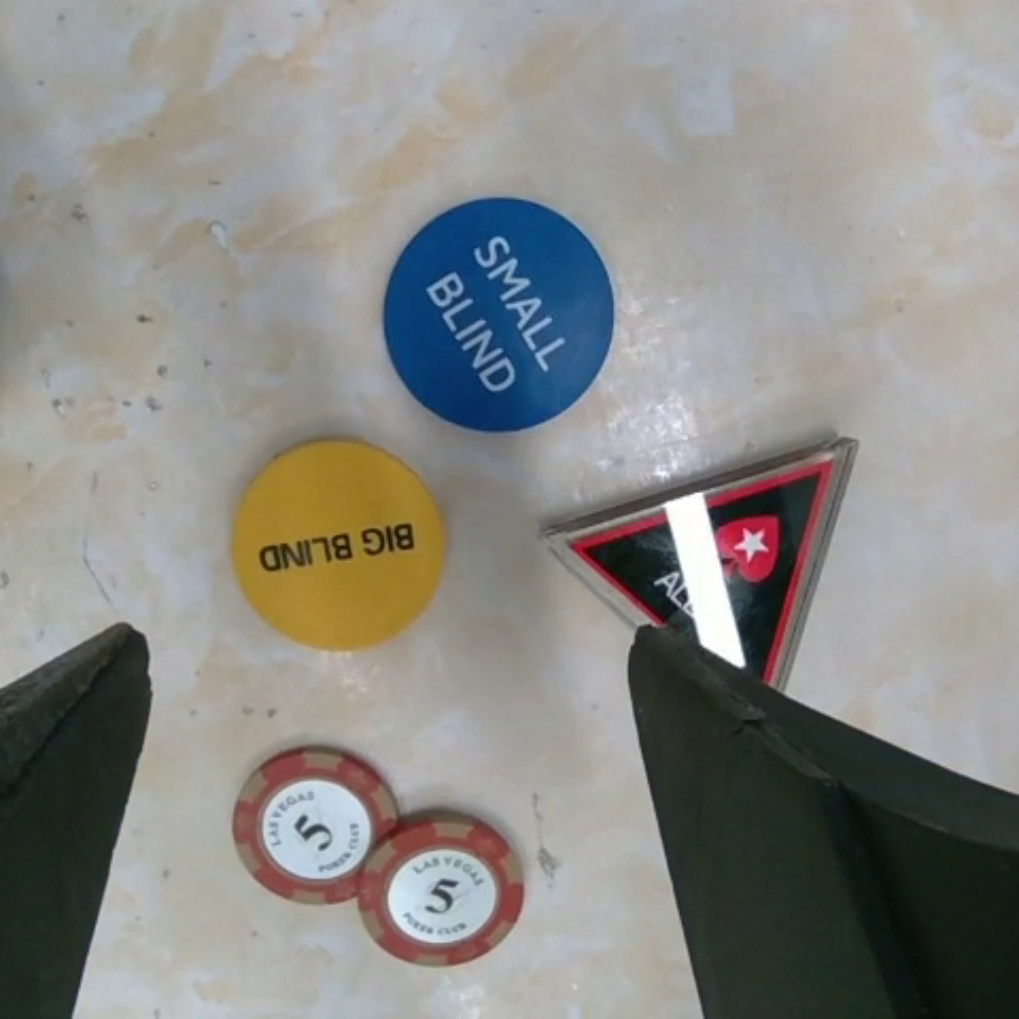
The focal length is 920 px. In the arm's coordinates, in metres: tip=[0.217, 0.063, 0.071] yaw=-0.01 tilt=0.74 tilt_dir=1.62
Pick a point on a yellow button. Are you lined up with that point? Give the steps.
Yellow button: pixel (340, 540)
Spot straight below the gripper: (413, 573)
Offset right in the image ~ -0.016 m
Offset up in the image ~ 0.008 m
Image right, in the arm's axes = (cos(yaw), sin(yaw)) = (cos(-0.01), sin(-0.01)) = (1.000, -0.010)
Image up, in the arm's axes = (-sin(yaw), cos(yaw)) = (0.010, 1.000)
Move = offset right * image right + offset up * image up = -0.016 * (1.000, -0.010) + 0.008 * (0.010, 1.000) = (-0.016, 0.008) m
New position = tip + move = (0.217, 0.063) + (-0.016, 0.008) = (0.201, 0.071) m
Length of the move = sqrt((-0.016)**2 + 0.008**2) = 0.018 m
Lined up (within 0.02 m)? 0.018 < 0.02, so yes
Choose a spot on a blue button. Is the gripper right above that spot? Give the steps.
Blue button: pixel (495, 317)
Spot straight below the gripper: (413, 573)
Offset right in the image ~ 0.017 m
Offset up in the image ~ 0.056 m
Image right, in the arm's axes = (cos(yaw), sin(yaw)) = (cos(-0.01), sin(-0.01)) = (1.000, -0.010)
Image up, in the arm's axes = (-sin(yaw), cos(yaw)) = (0.010, 1.000)
Move = offset right * image right + offset up * image up = 0.017 * (1.000, -0.010) + 0.056 * (0.010, 1.000) = (0.018, 0.056) m
New position = tip + move = (0.217, 0.063) + (0.018, 0.056) = (0.235, 0.119) m
Length of the move = sqrt(0.018**2 + 0.056**2) = 0.059 m
Lined up (within 0.02 m)? 0.059 >= 0.02, so no
